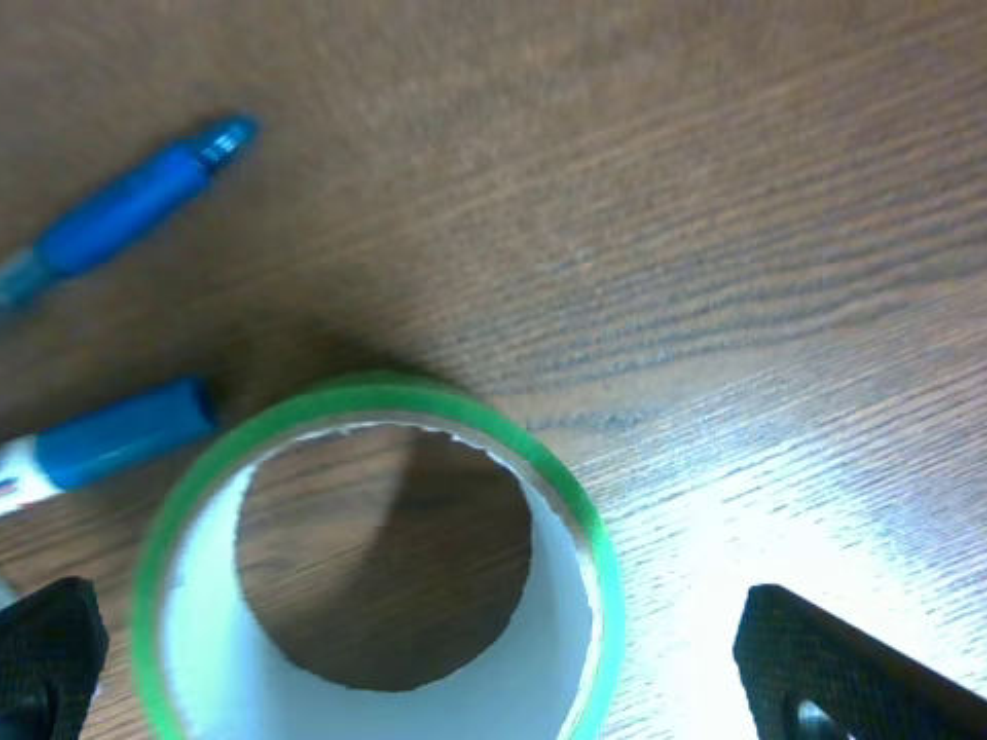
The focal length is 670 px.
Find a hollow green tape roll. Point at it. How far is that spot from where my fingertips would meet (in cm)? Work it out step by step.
Where the fingertips would meet: pixel (420, 613), depth ≈ 9.5 cm
Hollow green tape roll: pixel (225, 689), depth ≈ 13.5 cm
Ahead = object depth − fingertip depth = 13.5 − 9.5 = 4.0 cm
Right of the fingertips ≈ -4.0 cm
Down from the fingertips ≈ 3.1 cm
Distance = √(ahead² + right² + down²) = √(4.0² + (-4.0)² + 3.1²) = 6.5 cm
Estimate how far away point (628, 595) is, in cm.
17.3
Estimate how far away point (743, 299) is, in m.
0.170
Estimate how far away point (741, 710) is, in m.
0.176
